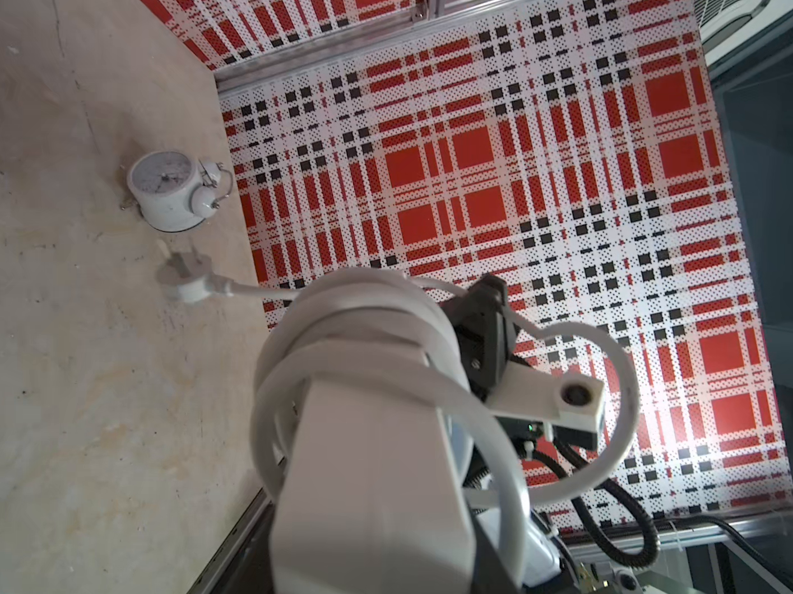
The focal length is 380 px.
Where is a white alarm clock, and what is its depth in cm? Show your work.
Location: (171, 182)
Edges: (139, 206), (222, 164)
Size in the image = sqrt((222 - 139)^2 + (206 - 164)^2) = 93 px
Physical size ≈ 10.2 cm
Distance = focal length * physical size / size in the image = 380 * 10.2 / 93 = 41.7 cm
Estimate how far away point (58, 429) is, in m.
0.303
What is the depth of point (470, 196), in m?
0.773
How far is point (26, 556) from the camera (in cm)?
26.3
